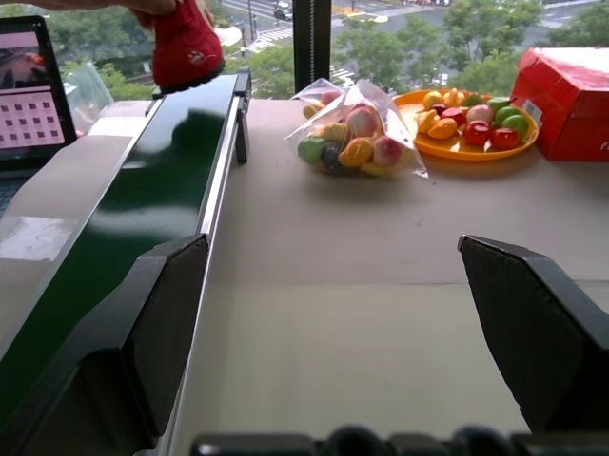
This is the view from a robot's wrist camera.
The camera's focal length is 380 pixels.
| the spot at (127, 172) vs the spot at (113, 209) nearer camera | the spot at (113, 209) |
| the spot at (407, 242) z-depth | 33.5 centimetres |
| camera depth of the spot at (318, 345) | 26.0 centimetres |
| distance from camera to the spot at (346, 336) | 26.4 centimetres |
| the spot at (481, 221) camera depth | 35.1 centimetres |
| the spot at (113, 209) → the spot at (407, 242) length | 24.0 centimetres |
